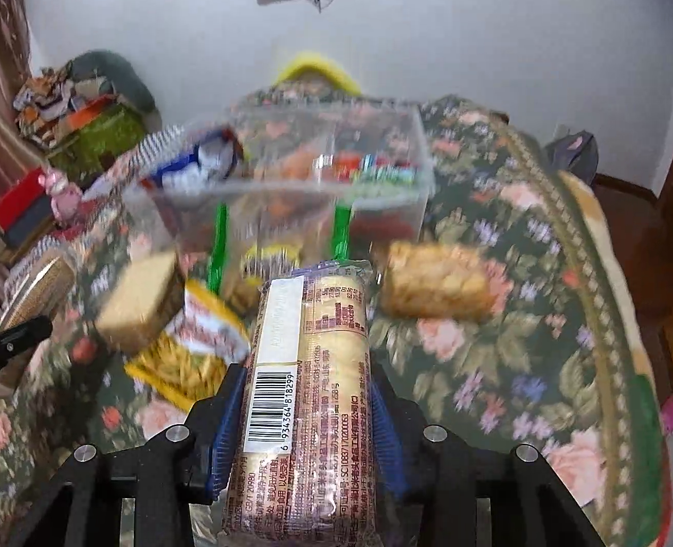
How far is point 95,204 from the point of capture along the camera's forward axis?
78.8cm

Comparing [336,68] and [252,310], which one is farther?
[336,68]

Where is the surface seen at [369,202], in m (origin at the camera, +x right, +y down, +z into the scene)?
(0.023, -0.048, 0.211)

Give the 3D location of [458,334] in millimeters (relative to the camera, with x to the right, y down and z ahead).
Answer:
(84, 40, 203)

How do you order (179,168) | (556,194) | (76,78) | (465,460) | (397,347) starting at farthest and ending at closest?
(76,78)
(556,194)
(179,168)
(397,347)
(465,460)

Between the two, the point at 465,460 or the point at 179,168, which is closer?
the point at 465,460

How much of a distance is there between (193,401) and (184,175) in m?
0.177

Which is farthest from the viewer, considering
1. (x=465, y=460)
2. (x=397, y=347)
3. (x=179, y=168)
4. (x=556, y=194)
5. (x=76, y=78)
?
(x=76, y=78)

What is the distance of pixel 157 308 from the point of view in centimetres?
19.2

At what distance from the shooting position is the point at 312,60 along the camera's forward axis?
1209mm

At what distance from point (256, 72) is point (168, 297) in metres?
1.462

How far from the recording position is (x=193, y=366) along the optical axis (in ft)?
0.563

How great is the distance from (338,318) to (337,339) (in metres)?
0.011

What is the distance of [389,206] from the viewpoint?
0.693 ft

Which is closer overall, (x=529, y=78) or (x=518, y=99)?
(x=529, y=78)

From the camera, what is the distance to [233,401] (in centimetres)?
8.7

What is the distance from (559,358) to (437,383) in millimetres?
98

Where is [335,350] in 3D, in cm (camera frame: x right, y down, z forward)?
(0.0, 2.7, 11.0)

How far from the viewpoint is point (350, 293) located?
5.39 inches

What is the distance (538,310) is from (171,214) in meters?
0.308

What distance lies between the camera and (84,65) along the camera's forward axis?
1003 millimetres

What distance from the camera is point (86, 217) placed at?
30.07 inches

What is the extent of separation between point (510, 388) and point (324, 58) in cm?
146.7
